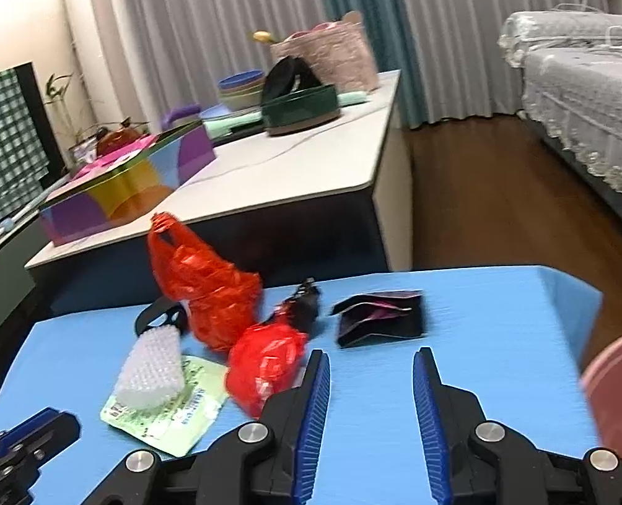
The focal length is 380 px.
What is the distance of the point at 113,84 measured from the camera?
5.820 feet

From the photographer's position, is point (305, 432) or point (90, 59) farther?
point (90, 59)

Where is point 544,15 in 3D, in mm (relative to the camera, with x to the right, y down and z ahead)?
(931, -1039, 1157)

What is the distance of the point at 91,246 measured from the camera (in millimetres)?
451

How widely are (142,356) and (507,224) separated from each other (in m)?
0.964

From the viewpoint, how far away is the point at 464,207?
1.110m

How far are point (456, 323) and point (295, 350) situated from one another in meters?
0.131

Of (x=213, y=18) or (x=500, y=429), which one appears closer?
(x=500, y=429)

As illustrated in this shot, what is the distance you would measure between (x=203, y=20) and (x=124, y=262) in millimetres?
2111

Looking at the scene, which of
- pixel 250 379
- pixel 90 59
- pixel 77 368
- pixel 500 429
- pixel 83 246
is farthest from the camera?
pixel 90 59

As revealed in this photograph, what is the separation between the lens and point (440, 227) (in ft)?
3.451

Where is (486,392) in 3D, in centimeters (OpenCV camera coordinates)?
(11.5, 9.4, 22.3)

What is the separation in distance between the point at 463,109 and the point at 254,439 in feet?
7.286

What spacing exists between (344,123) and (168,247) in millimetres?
389

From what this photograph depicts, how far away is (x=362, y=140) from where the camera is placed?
18.14 inches

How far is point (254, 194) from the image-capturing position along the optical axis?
39.1 centimetres

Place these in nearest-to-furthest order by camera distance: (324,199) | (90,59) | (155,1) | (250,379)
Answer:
(250,379) → (324,199) → (90,59) → (155,1)

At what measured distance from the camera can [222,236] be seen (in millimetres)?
388

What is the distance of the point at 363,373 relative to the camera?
0.901ft

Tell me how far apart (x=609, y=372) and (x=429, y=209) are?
37.91 inches

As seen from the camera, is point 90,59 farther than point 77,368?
Yes

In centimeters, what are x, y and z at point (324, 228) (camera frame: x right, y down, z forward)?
(1.2, -2.3, 35.9)

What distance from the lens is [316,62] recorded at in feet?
2.617
